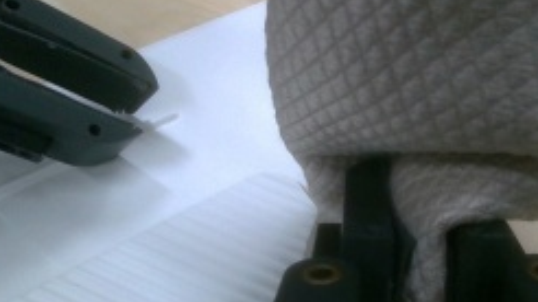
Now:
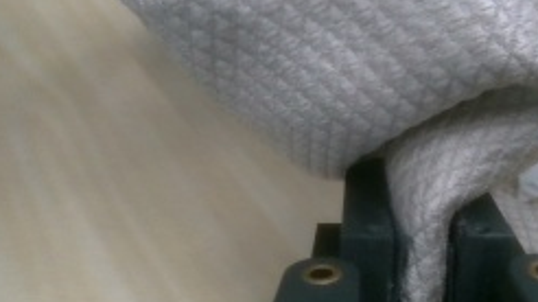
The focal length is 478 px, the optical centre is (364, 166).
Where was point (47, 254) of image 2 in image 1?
out of view
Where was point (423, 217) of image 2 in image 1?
moved
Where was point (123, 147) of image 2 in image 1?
out of view
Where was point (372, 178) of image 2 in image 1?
on the gripper
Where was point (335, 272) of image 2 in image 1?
on the gripper
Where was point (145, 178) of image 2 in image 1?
out of view
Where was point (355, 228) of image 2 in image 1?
on the gripper
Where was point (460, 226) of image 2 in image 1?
on the gripper
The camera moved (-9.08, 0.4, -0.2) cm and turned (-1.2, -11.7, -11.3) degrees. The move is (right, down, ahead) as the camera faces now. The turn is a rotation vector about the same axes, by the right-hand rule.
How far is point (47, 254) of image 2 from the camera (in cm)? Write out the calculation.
Match in image 1: out of view, so can't triangulate
Estimated depth: about 14.4 cm
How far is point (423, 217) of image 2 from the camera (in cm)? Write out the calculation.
Match in image 1: it moved, so can't triangulate
Estimated depth: about 8.1 cm
